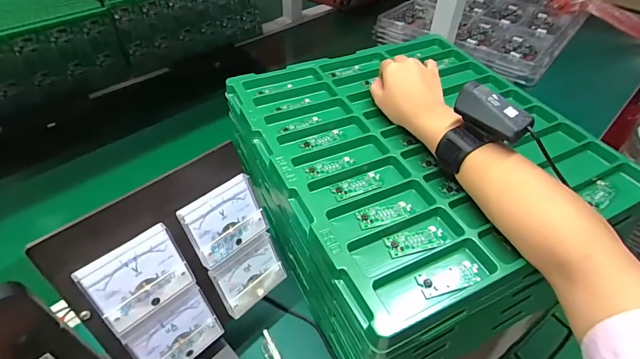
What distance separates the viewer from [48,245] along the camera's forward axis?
0.24 metres

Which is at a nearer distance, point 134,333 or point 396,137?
point 134,333

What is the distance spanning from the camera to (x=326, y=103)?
494mm

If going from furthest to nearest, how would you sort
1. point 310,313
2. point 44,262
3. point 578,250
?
point 310,313 > point 578,250 > point 44,262

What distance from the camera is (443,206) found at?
0.36 m

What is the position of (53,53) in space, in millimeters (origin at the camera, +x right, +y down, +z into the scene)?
(-431, -205, 609)

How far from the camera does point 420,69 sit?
1.498 feet

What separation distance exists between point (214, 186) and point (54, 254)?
114 mm

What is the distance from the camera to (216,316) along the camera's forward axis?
326mm

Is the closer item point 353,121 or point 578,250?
point 578,250

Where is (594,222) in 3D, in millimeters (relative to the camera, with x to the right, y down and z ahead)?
(216, 34, 285)

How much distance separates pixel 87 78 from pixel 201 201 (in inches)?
20.78

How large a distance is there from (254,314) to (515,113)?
13.33 inches

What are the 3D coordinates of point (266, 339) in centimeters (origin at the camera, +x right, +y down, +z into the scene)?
(-5.7, 17.2, 40.0)

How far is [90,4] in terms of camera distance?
2.091 ft

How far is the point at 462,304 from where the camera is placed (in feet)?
1.04

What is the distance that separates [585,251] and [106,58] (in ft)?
2.48

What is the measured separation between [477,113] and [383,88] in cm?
13.7

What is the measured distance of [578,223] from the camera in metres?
0.28

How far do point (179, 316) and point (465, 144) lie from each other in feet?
1.00

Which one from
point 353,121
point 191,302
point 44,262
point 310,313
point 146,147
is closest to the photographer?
point 44,262

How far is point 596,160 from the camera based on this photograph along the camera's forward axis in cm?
43.8

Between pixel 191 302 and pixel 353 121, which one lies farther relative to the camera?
pixel 353 121
